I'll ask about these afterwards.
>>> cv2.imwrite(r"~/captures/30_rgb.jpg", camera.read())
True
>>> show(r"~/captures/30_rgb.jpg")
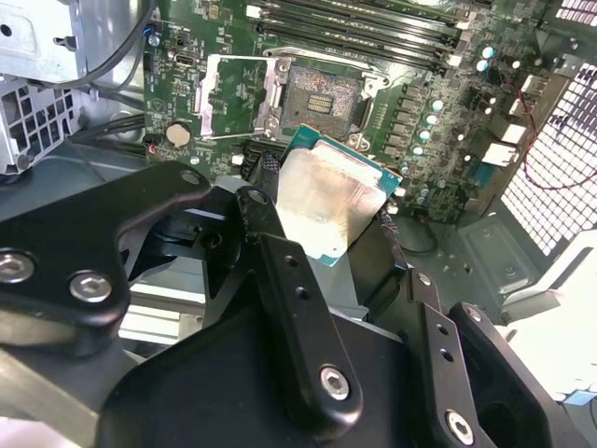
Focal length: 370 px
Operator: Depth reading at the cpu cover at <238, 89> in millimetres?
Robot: ~298 millimetres
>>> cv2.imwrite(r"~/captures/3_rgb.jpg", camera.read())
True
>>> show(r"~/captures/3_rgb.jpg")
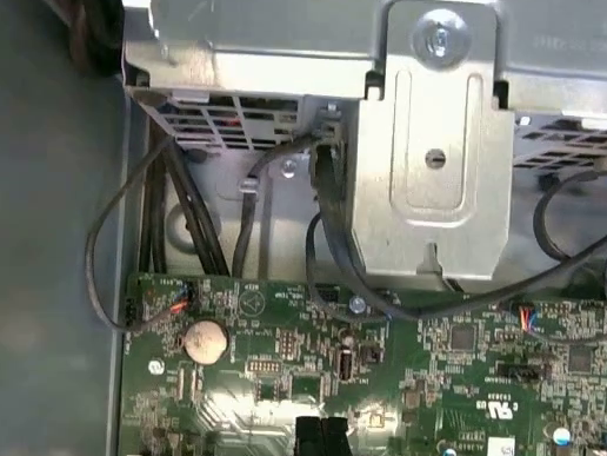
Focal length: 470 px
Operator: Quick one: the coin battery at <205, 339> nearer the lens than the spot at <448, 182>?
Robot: No
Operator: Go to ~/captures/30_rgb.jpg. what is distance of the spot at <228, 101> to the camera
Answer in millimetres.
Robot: ~305 millimetres
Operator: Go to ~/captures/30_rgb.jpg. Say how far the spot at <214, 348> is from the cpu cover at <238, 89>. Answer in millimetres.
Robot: ~268 millimetres
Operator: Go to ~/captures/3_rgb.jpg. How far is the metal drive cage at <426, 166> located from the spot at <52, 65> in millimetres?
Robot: ~121 millimetres
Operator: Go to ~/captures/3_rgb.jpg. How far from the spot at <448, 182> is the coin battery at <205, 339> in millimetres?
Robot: ~131 millimetres
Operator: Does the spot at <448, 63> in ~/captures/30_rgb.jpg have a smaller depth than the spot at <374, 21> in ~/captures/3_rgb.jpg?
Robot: No
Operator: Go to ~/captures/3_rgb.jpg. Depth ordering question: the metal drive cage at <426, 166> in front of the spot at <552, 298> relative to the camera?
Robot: Yes
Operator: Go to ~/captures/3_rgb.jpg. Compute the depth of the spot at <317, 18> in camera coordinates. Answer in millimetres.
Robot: ~146 millimetres
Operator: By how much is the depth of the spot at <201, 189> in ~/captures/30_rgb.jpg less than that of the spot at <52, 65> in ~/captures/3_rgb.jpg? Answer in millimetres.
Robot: 46 millimetres
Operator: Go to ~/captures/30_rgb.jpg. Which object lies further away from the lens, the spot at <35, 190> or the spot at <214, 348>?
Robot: The spot at <35, 190>
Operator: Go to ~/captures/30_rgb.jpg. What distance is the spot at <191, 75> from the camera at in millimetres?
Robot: ~293 millimetres
